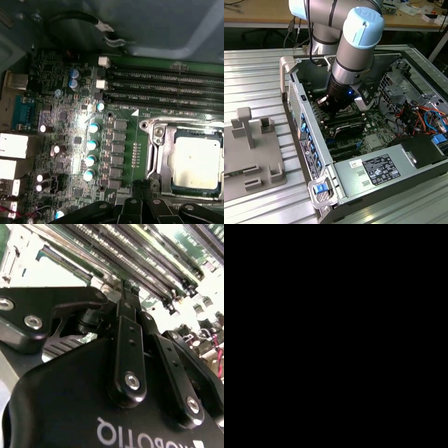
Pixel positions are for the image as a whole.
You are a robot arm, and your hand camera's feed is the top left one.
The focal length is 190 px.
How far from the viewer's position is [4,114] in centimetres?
15.3

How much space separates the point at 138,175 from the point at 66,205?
69mm

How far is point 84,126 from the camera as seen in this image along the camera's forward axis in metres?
0.17

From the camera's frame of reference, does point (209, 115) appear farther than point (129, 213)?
Yes

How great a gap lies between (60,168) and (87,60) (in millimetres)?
102

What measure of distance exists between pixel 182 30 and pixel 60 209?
175mm

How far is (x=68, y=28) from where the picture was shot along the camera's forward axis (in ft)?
0.46

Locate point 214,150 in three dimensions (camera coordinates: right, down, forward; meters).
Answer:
(0.087, 0.033, 0.151)

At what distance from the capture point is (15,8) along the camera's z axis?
0.11m

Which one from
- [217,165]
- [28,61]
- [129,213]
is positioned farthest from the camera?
[28,61]

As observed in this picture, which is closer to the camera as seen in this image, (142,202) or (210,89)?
(142,202)

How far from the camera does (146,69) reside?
6.67 inches

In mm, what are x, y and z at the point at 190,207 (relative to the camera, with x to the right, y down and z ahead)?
(44, 54, 100)

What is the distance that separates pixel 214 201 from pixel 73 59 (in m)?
0.18

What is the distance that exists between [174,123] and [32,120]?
129 mm

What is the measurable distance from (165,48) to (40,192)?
0.17 m

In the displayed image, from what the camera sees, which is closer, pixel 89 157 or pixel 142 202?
pixel 142 202

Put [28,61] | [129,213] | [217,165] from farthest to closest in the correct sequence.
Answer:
[28,61] → [217,165] → [129,213]

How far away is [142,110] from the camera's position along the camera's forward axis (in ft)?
0.55

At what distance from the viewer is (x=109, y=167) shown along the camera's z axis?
162mm

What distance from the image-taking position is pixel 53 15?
0.403ft

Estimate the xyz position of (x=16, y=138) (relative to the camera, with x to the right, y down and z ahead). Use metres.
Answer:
(-0.073, 0.020, 0.144)

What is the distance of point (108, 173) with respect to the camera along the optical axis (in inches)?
6.42
